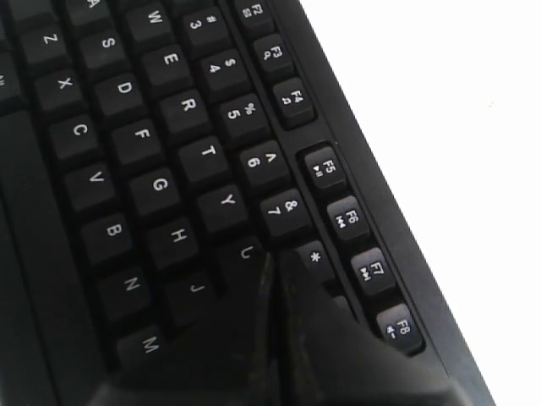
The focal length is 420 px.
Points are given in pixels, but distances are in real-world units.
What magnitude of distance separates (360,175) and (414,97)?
5.8cm

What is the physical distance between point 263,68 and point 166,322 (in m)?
0.093

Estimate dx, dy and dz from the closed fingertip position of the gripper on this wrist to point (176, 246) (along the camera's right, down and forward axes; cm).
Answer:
(-3.2, -1.4, 1.6)

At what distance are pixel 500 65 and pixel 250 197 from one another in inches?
5.19

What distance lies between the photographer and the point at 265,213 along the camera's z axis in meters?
0.138

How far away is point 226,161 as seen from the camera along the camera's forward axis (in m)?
0.143

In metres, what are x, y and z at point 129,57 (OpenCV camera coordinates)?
(-0.051, -0.047, 0.153)

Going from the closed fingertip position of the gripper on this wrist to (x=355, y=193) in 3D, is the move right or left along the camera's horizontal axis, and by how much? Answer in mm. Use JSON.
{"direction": "right", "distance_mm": 28}

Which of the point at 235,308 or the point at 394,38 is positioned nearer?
the point at 235,308

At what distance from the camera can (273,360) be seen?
0.109 metres

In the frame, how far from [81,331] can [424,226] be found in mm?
129

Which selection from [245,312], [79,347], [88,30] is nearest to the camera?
[245,312]

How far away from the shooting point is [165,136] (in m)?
0.146

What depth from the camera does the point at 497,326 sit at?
160 mm

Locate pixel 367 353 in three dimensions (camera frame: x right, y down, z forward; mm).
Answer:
(15, 26, 65)

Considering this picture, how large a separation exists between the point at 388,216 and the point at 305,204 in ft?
0.094

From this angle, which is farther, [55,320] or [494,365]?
[494,365]

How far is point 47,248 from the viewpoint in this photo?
0.135 meters

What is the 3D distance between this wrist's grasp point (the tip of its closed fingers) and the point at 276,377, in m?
0.026

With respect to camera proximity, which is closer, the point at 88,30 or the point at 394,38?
the point at 88,30

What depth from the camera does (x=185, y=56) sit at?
15.4cm

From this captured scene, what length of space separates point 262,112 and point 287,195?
0.032 meters

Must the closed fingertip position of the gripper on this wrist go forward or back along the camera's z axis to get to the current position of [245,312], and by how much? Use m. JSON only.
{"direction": "back", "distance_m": 0.040}

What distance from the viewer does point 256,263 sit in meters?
0.106

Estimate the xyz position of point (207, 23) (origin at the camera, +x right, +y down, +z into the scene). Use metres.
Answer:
(-0.023, -0.060, 0.155)

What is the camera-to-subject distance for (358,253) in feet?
0.450

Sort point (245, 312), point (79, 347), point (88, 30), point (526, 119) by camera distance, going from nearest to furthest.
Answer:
point (245, 312), point (79, 347), point (88, 30), point (526, 119)
